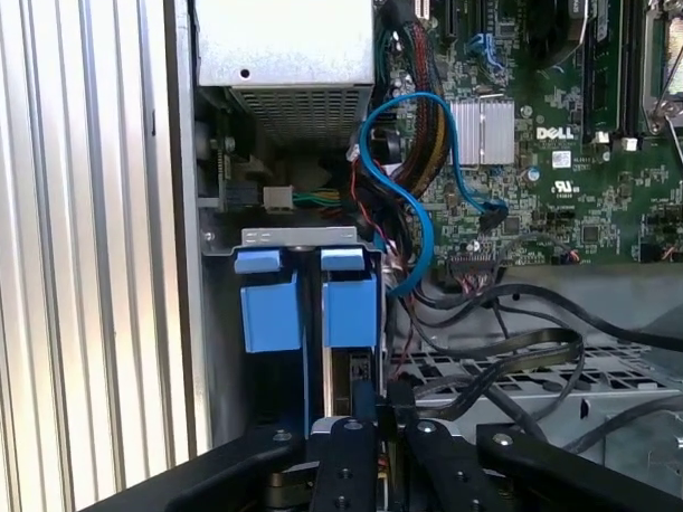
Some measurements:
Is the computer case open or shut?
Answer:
The computer case is open, with its inside parts in view.
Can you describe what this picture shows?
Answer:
A black robot gripper reaches into a Dell desktop computer with a green circuit board, a metal power supply, blue plastic parts and many cables, next to a ridged metal surface.
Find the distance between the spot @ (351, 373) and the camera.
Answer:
Around 17.9 centimetres.
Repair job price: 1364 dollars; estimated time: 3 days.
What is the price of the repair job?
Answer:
1364 dollars
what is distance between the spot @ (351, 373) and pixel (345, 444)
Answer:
7.6 centimetres
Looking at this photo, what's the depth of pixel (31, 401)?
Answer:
Somewhere near 33.2 centimetres.
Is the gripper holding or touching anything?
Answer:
The gripper's tips are at the lower end of the drive bay with the blue plastic parts, but it's not clear whether they are gripping anything.
